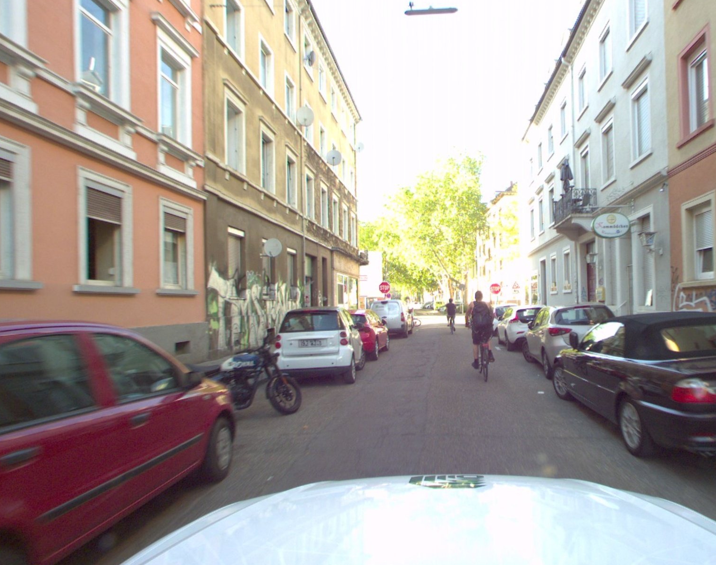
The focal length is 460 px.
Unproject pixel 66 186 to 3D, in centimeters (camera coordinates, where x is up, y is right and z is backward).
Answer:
(152, -462, -859)

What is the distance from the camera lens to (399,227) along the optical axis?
193 feet

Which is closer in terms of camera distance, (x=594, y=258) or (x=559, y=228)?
(x=594, y=258)

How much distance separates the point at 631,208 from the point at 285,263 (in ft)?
41.0

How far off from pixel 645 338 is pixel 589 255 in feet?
41.0

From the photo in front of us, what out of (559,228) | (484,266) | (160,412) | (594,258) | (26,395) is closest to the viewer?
(26,395)

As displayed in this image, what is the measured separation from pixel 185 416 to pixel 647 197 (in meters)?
12.7

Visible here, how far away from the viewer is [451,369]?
399 inches

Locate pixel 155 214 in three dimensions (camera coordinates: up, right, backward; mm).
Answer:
(1413, -4170, -10880)

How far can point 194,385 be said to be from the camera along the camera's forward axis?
4.02 metres

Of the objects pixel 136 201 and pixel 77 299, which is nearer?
pixel 77 299

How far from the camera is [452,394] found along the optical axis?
728cm

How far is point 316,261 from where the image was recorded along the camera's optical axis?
23085mm

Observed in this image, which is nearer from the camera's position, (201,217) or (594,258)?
(201,217)

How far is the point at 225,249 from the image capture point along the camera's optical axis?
45.8ft

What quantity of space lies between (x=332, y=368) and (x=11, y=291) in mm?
4853

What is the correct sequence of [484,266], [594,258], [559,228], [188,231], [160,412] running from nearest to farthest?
[160,412], [188,231], [594,258], [559,228], [484,266]

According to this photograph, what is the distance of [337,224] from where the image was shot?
27.5m

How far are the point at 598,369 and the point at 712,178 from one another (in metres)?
6.59

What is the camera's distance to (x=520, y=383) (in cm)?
811

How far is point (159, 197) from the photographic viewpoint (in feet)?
36.1

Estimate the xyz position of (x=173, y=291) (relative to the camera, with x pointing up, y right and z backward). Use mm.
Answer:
(-217, -3974, -11234)

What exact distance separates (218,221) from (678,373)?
12065 millimetres
